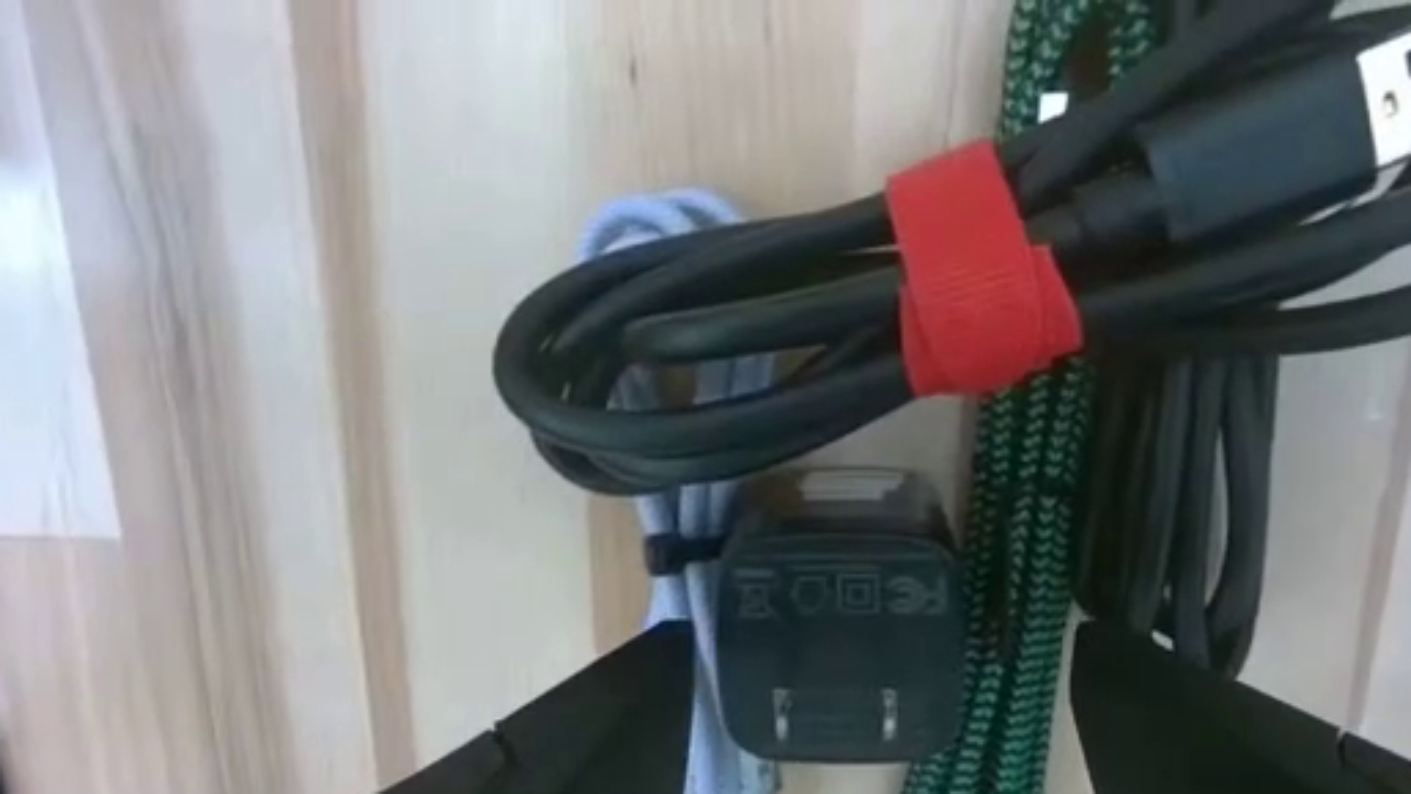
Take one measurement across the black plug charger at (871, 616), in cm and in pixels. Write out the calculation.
Physical size ≈ 3.0 cm
Opposite edges: (717, 616), (962, 616)
Size in pixels = 962 - 717 = 245 px
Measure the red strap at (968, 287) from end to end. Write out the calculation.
Physical size ≈ 2.8 cm
Opposite edges: (917, 164), (1009, 385)
Size in pixels = √((1009 - 917)² + (385 - 164)²) = 239 px
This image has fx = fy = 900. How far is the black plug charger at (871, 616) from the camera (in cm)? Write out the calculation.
Depth = focal length × physical size / size in pixels = 900 × 3.0 / 245 = 11.0 cm
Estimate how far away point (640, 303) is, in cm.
11.0
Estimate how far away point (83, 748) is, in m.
0.171
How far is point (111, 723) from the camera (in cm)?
17.0
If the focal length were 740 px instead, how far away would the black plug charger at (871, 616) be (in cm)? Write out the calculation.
Depth = focal length × physical size / size in pixels = 740 × 3.0 / 245 = 9.1 cm
